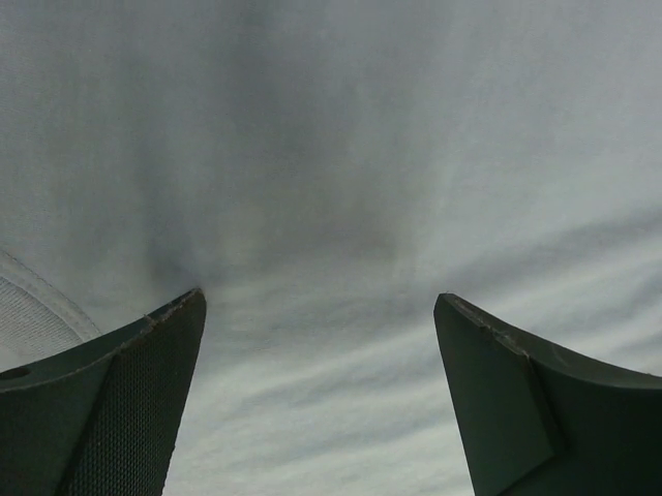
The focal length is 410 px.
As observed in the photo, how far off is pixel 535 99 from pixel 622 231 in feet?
0.319

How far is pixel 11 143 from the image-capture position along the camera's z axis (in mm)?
114

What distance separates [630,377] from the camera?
71 millimetres

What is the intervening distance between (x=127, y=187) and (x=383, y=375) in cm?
14.0

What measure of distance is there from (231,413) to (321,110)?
135 mm

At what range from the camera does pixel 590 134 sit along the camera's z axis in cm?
17.3

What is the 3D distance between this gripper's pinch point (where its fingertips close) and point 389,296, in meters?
0.041

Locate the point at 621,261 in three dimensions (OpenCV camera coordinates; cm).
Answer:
(15.5, 0.6, 21.5)

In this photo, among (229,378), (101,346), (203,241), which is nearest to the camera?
(101,346)

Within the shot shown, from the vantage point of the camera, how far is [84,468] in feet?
0.240

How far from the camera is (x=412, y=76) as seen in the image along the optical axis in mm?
140

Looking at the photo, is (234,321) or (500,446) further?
(234,321)

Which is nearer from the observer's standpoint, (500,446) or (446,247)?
(500,446)

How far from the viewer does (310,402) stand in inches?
7.56

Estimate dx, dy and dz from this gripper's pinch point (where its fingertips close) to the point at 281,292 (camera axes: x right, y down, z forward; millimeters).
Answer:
(-17, -1, 12)

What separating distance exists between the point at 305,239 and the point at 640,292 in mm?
207

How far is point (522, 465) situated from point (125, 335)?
0.312 ft

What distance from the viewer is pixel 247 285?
15.5cm

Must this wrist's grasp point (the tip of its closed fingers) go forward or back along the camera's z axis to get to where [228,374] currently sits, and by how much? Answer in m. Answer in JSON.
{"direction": "forward", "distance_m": 0.022}

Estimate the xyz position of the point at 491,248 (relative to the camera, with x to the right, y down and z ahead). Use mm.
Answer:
(73, -1, 184)

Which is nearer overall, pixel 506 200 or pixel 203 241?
pixel 203 241

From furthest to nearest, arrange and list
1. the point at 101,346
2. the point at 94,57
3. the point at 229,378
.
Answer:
the point at 229,378 → the point at 94,57 → the point at 101,346

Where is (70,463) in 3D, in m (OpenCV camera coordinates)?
(-0.045, 0.037, 0.069)

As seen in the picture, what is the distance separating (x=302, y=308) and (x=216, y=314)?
0.034 metres

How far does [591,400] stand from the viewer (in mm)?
64

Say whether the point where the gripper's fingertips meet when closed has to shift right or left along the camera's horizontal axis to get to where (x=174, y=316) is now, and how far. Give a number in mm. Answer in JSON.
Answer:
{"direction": "left", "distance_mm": 42}

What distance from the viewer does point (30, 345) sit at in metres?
0.140
